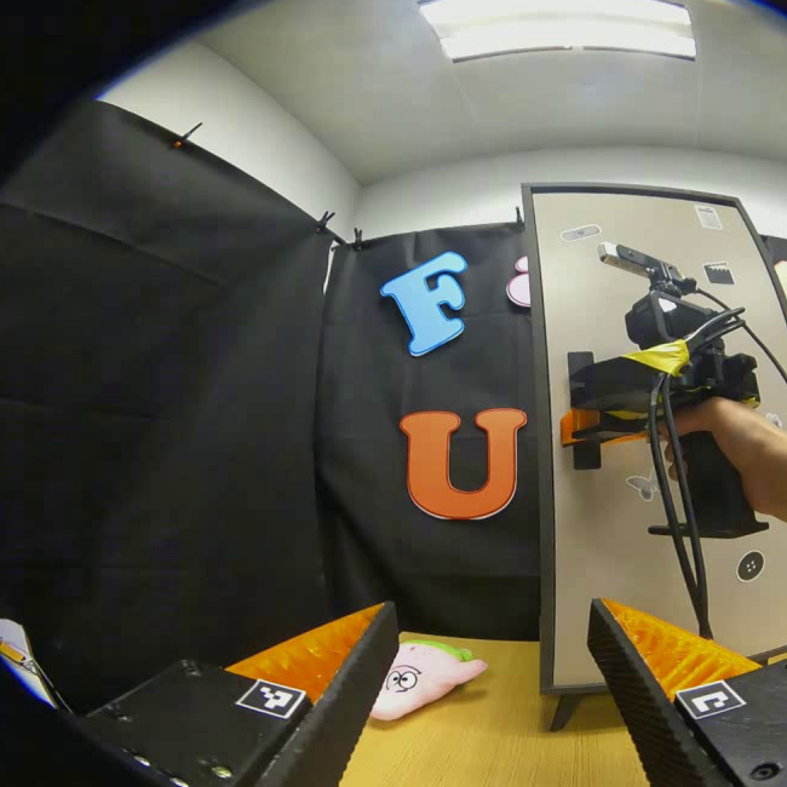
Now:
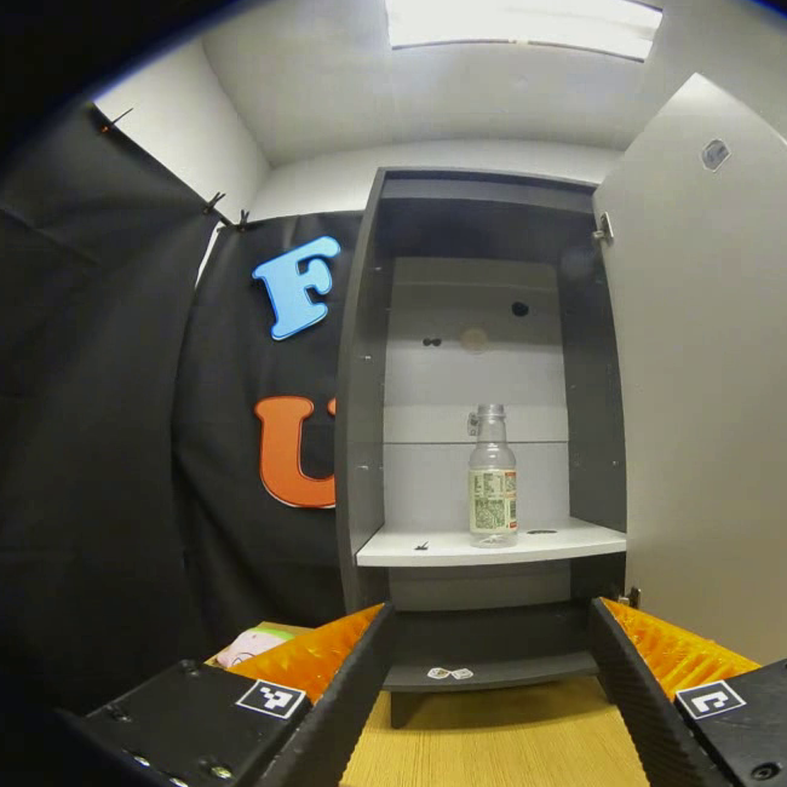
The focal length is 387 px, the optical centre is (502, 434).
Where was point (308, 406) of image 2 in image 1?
[454, 420]
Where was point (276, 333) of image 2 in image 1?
[414, 349]
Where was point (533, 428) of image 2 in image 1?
hidden
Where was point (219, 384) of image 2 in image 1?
[360, 400]
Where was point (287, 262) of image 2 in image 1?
[414, 278]
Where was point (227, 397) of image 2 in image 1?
[369, 413]
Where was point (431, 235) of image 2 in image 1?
hidden
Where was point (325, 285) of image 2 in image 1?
[457, 300]
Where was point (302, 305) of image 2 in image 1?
[436, 321]
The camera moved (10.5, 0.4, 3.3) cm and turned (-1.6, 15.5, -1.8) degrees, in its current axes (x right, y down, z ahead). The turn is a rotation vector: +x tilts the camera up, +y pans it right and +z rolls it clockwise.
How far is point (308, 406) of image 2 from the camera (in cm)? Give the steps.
Same point in image 1: (454, 420)
Lens distortion: too large to triangulate
Estimated depth ≈ 81.3 cm
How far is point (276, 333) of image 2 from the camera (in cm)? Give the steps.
Same point in image 1: (414, 349)
Lens distortion: too large to triangulate
Estimated depth ≈ 83.4 cm
